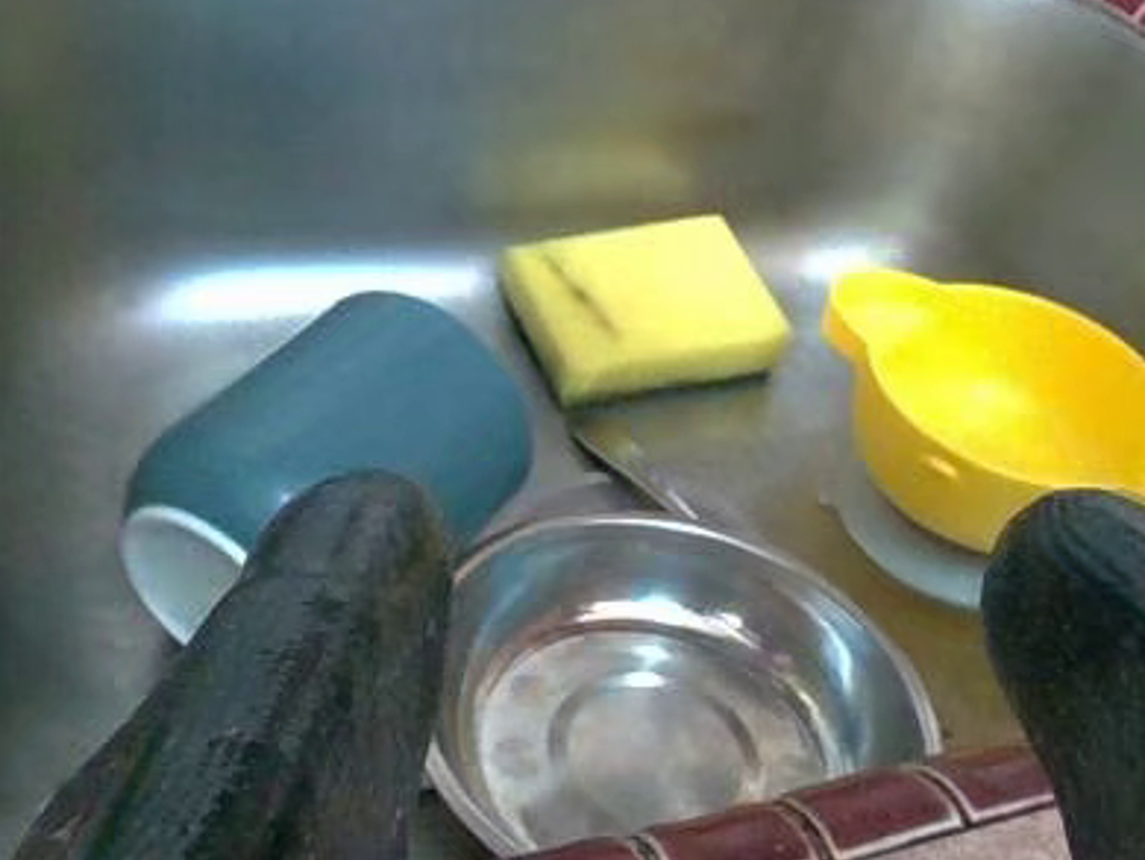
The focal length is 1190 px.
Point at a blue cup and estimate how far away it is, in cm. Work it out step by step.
Pixel: (386, 385)
Edges: (151, 608), (492, 357)
Span in pixels = sqrt((492 - 151)**2 + (608 - 357)**2) = 423 px
True span ~ 10.9 cm
Depth = focal length * true span / span in pixels = 1190 * 10.9 / 423 = 30.7 cm
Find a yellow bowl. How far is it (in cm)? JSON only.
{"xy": [999, 400], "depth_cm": 40.6}
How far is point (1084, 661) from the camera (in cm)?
8.7
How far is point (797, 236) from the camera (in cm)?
48.7
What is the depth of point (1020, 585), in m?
0.100
